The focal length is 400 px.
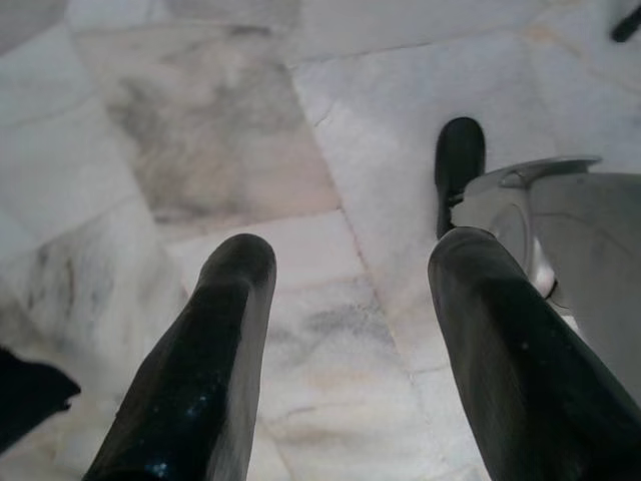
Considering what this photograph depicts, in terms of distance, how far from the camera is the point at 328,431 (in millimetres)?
677

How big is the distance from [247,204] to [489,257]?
0.544 meters

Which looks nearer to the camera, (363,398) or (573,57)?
(573,57)

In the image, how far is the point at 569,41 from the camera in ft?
1.685

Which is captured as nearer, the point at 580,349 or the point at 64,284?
the point at 580,349

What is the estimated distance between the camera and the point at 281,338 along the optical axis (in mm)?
647

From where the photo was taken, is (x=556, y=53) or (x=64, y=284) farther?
(x=64, y=284)

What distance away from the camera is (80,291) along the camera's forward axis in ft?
2.224

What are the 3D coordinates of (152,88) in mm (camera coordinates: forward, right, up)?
(582, -250, 223)

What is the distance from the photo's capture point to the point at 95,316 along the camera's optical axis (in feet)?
2.240

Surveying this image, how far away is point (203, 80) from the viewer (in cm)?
57.2

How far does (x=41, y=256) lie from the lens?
678 millimetres

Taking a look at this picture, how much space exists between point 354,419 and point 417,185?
0.395 m

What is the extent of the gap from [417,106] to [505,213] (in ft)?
1.058

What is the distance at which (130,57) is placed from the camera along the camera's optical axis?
0.576 m

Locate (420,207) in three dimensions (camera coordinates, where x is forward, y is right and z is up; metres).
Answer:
(0.585, 0.140, 0.048)

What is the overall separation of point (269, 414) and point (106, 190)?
1.486 ft

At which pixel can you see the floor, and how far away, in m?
(221, 129), 0.584 m
